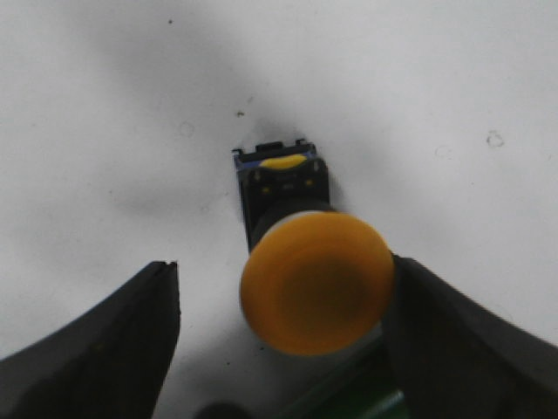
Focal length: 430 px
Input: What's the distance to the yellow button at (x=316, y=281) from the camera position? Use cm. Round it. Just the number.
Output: 10
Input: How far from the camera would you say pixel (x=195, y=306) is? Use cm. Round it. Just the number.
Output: 19
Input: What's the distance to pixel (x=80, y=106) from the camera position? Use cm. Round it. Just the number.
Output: 15
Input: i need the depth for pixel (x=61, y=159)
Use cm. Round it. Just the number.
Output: 16
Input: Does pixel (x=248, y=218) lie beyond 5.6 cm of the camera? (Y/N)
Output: Y
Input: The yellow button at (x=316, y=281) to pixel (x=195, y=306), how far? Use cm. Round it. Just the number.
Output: 10
